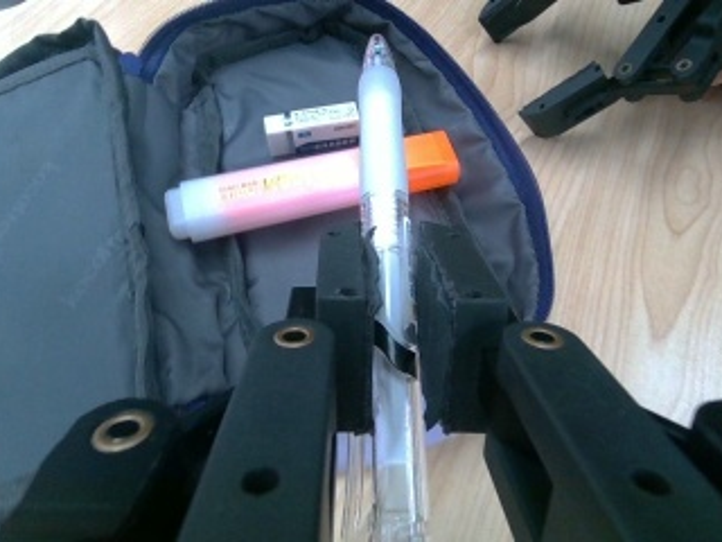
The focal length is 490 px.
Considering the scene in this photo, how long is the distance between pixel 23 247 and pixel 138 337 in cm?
6.8

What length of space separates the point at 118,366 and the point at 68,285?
4.1 cm

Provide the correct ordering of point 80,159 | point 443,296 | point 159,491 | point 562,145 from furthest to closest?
point 562,145 > point 80,159 > point 443,296 > point 159,491

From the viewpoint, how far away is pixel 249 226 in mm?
197

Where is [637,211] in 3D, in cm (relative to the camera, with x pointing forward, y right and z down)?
(23.0, 13.0, -2.8)

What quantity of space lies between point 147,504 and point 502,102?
0.260m

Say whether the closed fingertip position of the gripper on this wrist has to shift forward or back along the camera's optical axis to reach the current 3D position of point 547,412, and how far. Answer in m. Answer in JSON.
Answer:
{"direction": "back", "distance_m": 0.051}

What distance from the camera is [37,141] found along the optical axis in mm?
201

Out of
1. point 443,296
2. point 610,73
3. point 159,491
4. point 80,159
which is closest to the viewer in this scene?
point 159,491

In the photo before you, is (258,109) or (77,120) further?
(258,109)

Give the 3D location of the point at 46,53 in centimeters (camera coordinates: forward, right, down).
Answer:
(22.2, -14.4, -10.0)

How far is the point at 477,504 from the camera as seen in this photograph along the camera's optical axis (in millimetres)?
169

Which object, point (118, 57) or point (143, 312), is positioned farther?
point (118, 57)

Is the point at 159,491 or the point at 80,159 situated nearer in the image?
the point at 159,491

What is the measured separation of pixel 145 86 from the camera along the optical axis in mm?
220

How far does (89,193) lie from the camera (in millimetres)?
186

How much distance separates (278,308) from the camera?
19.3cm

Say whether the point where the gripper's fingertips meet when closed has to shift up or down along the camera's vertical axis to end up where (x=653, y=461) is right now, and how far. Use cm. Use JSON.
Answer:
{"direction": "down", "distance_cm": 1.8}

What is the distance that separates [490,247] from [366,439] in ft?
0.437

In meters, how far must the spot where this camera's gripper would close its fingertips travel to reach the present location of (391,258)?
0.014

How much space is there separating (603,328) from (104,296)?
19.1cm

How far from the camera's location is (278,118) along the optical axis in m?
0.221

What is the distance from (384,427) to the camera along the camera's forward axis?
87mm

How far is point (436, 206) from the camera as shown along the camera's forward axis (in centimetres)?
21.7

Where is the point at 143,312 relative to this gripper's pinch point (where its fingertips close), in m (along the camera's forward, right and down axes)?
(0.051, -0.082, 0.012)

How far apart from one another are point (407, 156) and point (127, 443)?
0.549ft

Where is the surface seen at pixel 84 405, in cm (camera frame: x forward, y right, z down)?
(15.3, -8.7, 4.2)
